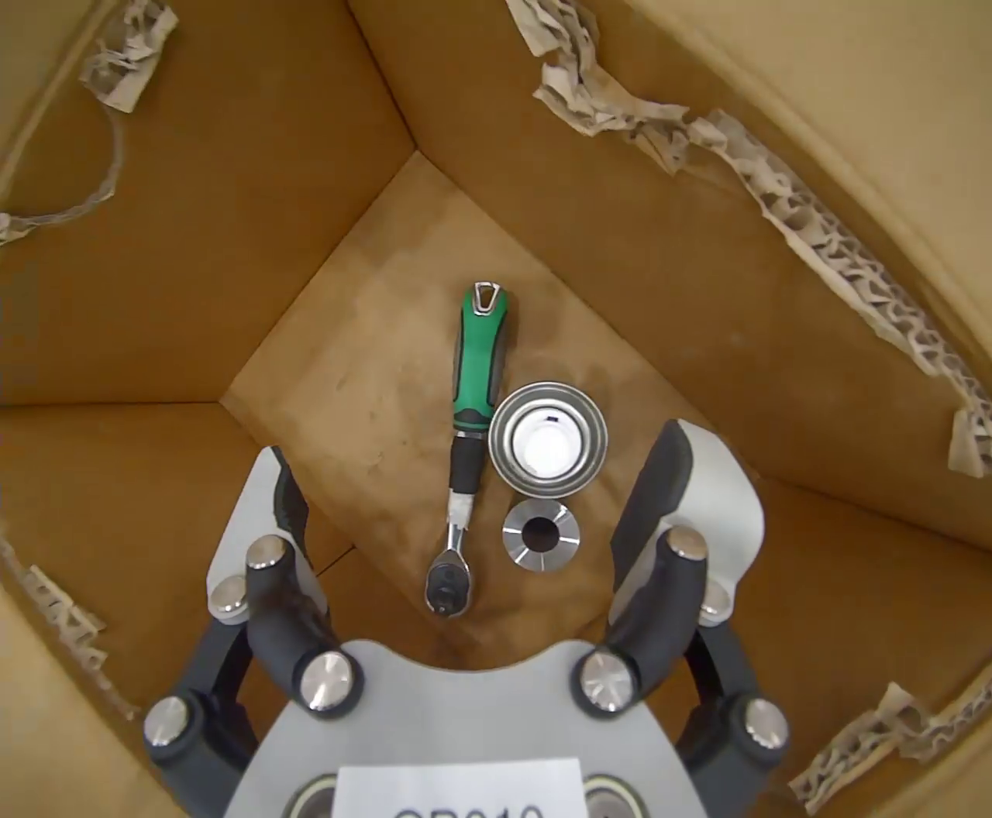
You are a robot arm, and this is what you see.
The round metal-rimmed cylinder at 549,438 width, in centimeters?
About 6.2 cm.

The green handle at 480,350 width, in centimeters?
About 2.8 cm.

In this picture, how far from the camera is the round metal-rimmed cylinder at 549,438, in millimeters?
About 198 mm.

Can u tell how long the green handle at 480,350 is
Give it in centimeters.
About 8.8 cm.

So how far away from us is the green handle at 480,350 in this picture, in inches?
About 8.5 in.

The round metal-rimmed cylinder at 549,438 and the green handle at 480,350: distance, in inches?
About 2.5 in.

